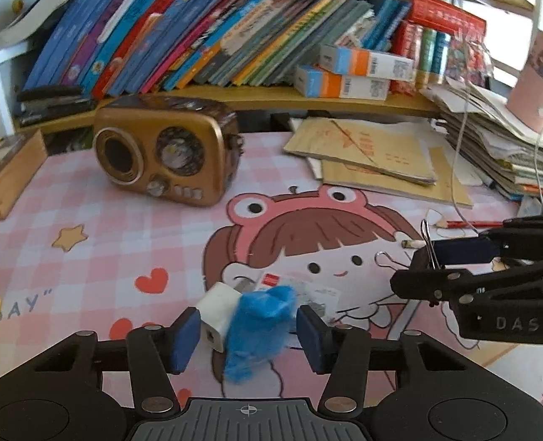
Say which is more distant from the camera: the brown retro radio at x=165, y=149 or the spot at x=405, y=123. Reply in plain English.
Given the brown retro radio at x=165, y=149 and the spot at x=405, y=123, the farther one from the lens is the spot at x=405, y=123.
Tell me the distance from the viewpoint to the pink cartoon desk mat at x=90, y=250. In metres, please. Reply in plain English.
The z-distance from the camera to the pink cartoon desk mat at x=90, y=250 is 0.228 m.
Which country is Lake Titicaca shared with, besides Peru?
Bolivia
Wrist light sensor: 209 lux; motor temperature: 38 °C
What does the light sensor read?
209 lux
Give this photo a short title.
Gripper over a pink desk mat
Measure the point at x=217, y=314 to the brown retro radio at x=165, y=149, straight line. In metres, please. Reply in plain English.
The vector from the point at x=217, y=314 to the brown retro radio at x=165, y=149 has a length of 0.149 m.
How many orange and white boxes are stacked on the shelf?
There are two orange and white boxes.
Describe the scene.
A black gripper reaches over a desk covered with a pink cartoon mat, near a crumpled blue item and a small white one. Behind them are a brown retro-style device, some tan envelopes and a wooden shelf packed with books. More papers are piled on the right.
What's the z-distance of the bookshelf at x=207, y=33 from the camera? In metres, please. Reply in plain English.
The bookshelf at x=207, y=33 is at a depth of 0.391 m.
